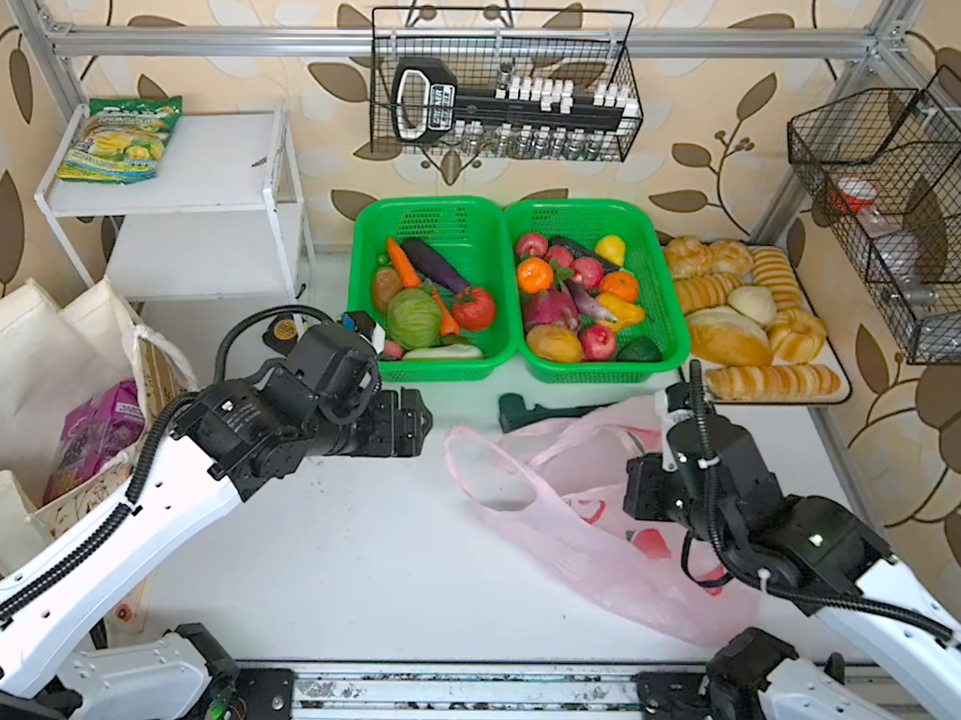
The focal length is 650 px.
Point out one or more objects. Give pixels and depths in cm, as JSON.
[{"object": "red tomato", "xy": [473, 311], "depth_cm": 104.3}, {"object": "yellow-green snack packet", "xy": [120, 142], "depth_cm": 85.5}, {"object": "magenta snack bag", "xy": [87, 438], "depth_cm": 84.1}, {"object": "white two-tier shelf", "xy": [222, 213], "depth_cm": 82.5}, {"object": "red-capped bottle", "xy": [852, 196], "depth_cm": 82.2}, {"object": "white-green cucumber", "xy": [453, 352], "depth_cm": 102.3}]
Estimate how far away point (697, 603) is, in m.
0.802
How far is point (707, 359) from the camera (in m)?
1.040
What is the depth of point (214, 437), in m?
0.481
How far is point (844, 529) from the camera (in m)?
0.513
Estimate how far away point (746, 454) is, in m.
0.548
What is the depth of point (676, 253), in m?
1.157
